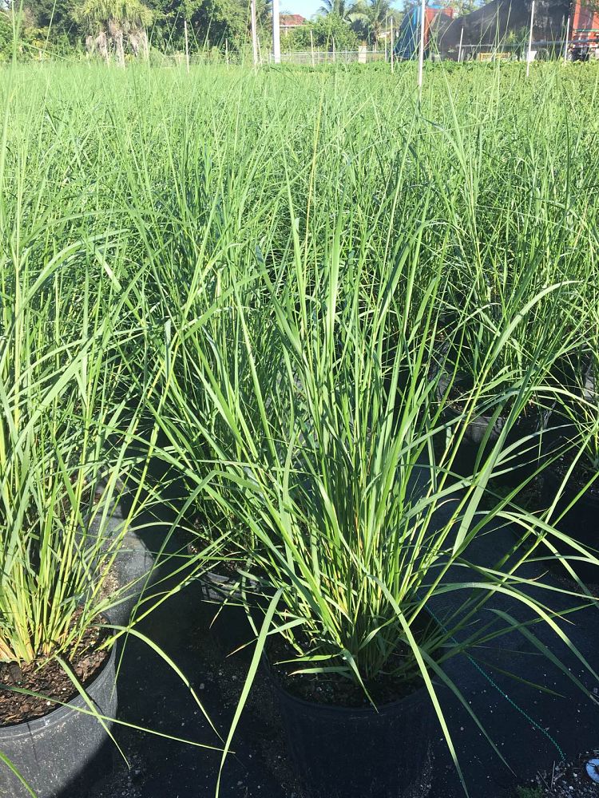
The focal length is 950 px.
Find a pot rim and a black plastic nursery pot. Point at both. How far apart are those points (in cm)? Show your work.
Pot rim: at (339, 708), depth ≈ 170.5 cm
Black plastic nursery pot: at (489, 436), depth ≈ 278.8 cm
Offset in the image plane ≈ 65.9 cm
Depth offset = 278.8 − 170.5 = 108.3 cm
Total distance = √(offset in the image plane² + depth offset²) = √(65.9² + 108.3²) = 126.8 cm
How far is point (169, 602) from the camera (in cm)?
244.0
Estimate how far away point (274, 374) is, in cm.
199.7
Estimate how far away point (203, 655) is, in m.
2.24
